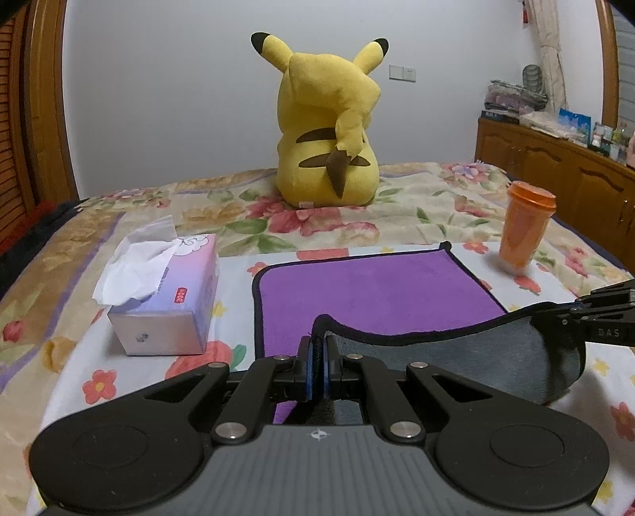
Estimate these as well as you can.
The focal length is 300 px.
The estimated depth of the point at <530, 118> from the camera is 46 in.
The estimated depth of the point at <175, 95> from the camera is 47 in.
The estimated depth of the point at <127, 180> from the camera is 54 in.
